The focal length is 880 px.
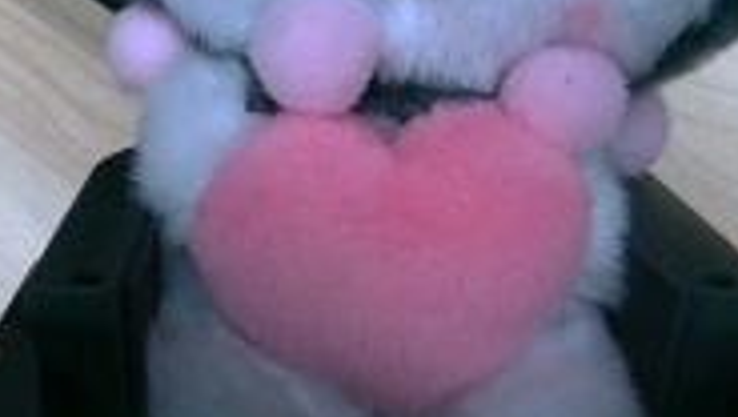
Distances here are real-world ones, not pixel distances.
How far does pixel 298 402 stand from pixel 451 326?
1.4 cm

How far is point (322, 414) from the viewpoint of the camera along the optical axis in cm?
7.3

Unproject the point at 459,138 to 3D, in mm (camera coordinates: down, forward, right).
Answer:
(-6, 73, 7)

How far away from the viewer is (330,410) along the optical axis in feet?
0.240

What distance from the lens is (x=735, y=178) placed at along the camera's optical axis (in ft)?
0.785

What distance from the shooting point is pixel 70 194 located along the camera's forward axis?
9.20 inches

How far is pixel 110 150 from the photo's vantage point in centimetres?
23.3

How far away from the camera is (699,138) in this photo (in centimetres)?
23.8

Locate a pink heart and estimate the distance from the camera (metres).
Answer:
[395, 254], 0.070 metres

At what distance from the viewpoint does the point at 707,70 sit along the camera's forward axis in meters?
0.237

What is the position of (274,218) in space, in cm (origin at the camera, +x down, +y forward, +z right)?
(0.1, 7.1, -0.8)

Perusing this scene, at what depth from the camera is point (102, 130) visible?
0.762ft
